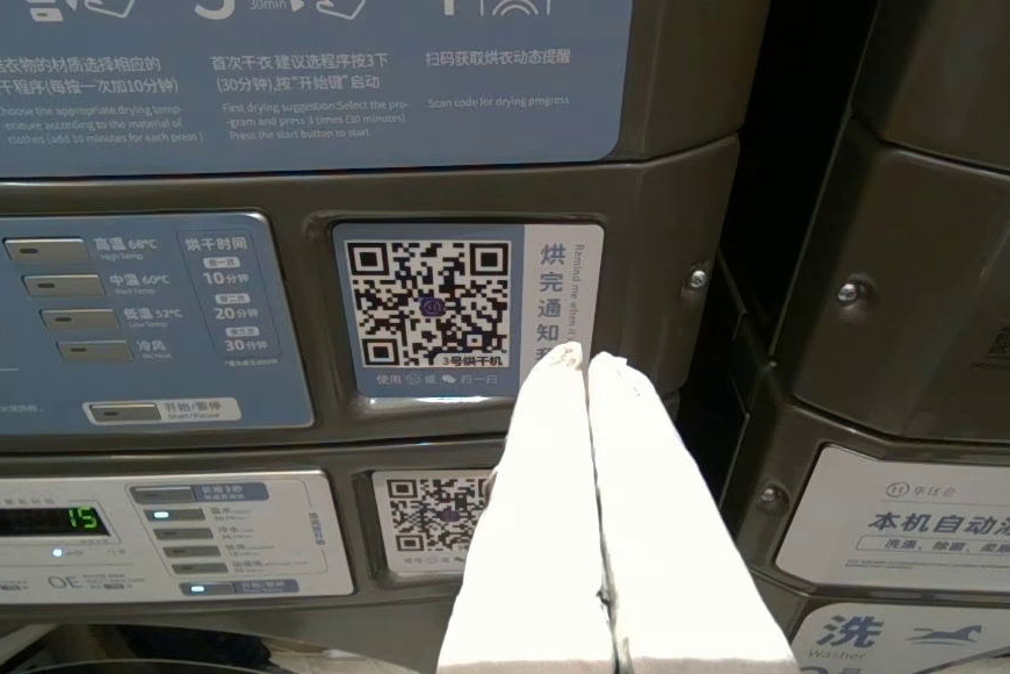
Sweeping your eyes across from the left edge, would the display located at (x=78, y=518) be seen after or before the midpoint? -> before
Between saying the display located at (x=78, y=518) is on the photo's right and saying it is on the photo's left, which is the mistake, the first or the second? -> the first
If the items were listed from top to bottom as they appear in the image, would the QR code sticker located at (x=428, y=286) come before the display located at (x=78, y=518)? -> yes
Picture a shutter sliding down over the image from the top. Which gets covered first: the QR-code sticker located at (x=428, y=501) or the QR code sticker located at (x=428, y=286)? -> the QR code sticker
